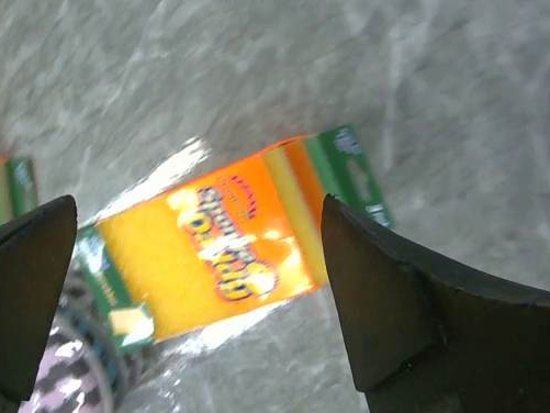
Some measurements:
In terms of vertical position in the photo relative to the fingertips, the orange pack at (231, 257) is further down.
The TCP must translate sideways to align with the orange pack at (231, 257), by 1.5 cm to the right.
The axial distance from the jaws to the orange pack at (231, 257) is 1.6 cm.
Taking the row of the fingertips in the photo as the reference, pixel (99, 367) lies below it.
